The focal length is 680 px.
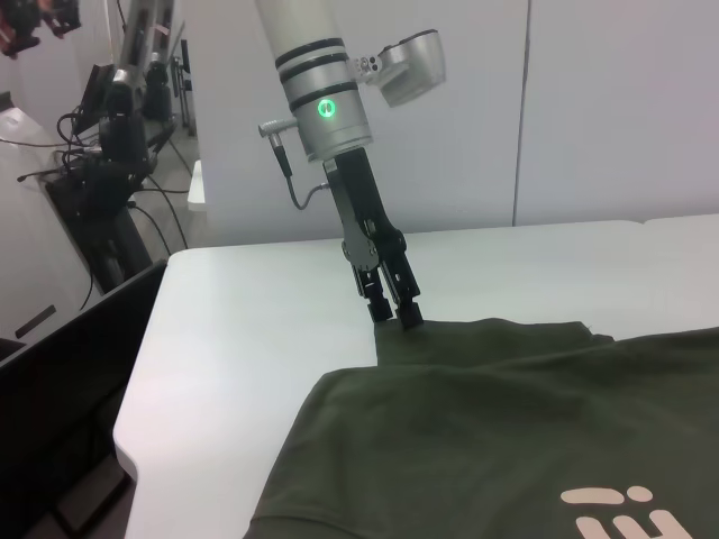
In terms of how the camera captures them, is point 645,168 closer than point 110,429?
No

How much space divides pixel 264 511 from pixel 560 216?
63.4 centimetres

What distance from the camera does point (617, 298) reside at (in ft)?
2.186

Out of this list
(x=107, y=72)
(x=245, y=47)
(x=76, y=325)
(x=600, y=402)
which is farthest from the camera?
(x=107, y=72)

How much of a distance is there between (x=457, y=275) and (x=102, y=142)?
1.050 meters

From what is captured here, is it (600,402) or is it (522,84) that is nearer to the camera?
(600,402)

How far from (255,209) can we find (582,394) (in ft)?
1.622

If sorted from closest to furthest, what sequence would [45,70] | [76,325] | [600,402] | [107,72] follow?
[600,402], [76,325], [107,72], [45,70]

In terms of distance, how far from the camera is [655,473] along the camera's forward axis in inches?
16.35

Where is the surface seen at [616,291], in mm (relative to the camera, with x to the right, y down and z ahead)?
(249, 19, 681)

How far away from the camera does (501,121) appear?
0.831m

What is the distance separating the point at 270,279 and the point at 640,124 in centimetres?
49.4

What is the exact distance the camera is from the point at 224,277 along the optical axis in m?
0.739

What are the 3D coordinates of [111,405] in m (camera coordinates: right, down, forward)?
(-0.272, 0.143, 0.733)

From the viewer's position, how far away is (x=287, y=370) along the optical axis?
0.549 m

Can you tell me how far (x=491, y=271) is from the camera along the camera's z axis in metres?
0.740

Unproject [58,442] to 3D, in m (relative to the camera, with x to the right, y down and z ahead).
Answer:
(-0.295, 0.164, 0.660)

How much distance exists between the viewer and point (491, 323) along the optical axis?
0.613 meters

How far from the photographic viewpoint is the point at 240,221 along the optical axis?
0.859 m

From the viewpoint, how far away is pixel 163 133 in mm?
1862

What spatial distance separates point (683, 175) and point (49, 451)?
0.799m

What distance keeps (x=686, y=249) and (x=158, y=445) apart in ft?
2.036

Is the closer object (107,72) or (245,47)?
(245,47)
